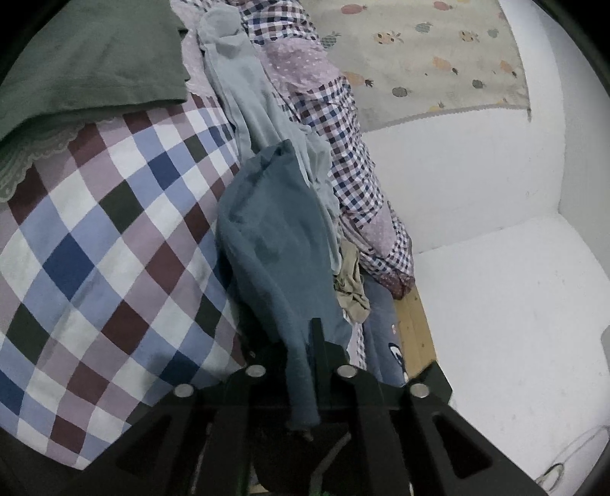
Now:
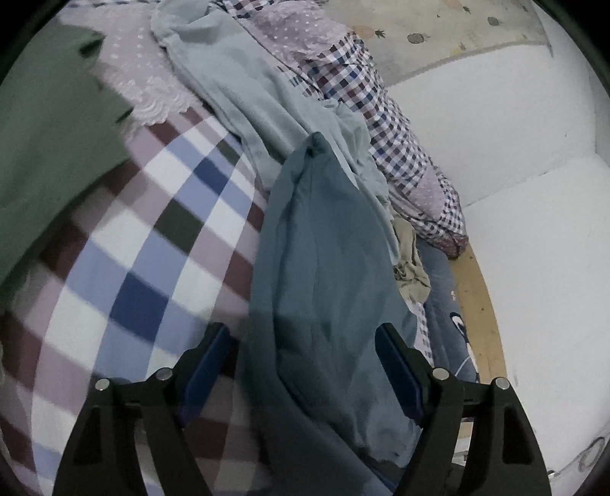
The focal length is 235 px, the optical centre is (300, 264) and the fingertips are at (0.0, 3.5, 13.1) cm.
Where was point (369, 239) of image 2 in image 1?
[311, 228]
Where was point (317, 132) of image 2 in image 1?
[288, 139]
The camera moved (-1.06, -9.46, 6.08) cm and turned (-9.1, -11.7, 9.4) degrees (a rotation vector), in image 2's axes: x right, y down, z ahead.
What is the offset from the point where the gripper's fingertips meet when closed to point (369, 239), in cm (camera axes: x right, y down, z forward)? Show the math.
Match in image 1: (311, 228)
Lens distortion: small
Corrected for the turn = (311, 228) rotated by (9.1, 11.7, -9.4) degrees = (352, 181)
Disparity in y = 181 - 239 = -58 px
Pixels from centre = 181 - 264 = -83 px
Depth = (focal length × move down - pixels from centre × move ahead) / disparity = (235 × (-9.46) - (-83) × 6.08) / (-58) = (-2223.1 - (-504.64)) / (-58) = -1718.46 / (-58) = 29.6 cm
Right of the camera ≈ 9.0 cm
Down from the camera ≈ -3.3 cm
From the fingertips = (right, down, depth) - fingertips = (9.0, -3.3, 29.6) - (0.0, 3.5, 13.1) = (9.0, -6.8, 16.5) cm
Between the fingers? no
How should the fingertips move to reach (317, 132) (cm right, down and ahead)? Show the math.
Match in image 1: (288, 139)
Lens distortion: too large to triangulate
Estimated depth ≈ 22.9 cm
Right of the camera ≈ 1.9 cm
Down from the camera ≈ -14.5 cm
From the fingertips = (right, down, depth) - fingertips = (1.9, -14.5, 22.9) - (0.0, 3.5, 13.1) = (1.9, -18.0, 9.8) cm
Between the fingers? no
